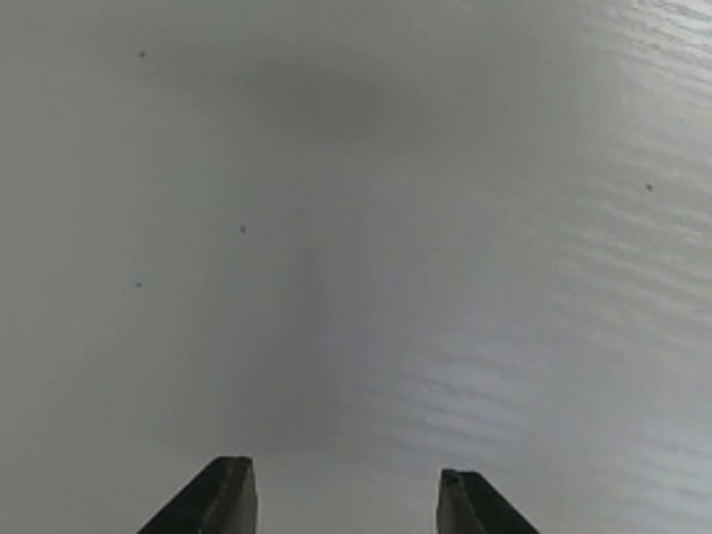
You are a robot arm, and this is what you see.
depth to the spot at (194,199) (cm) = 21.8
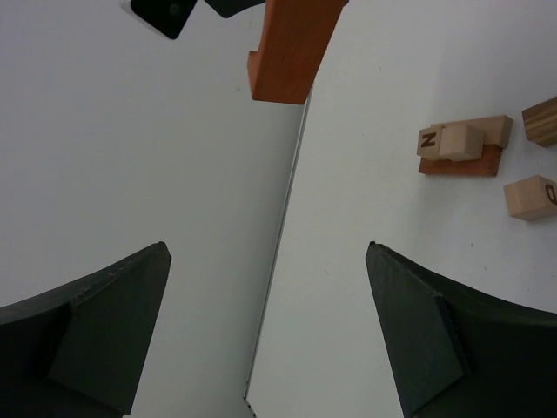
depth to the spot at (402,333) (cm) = 11.0
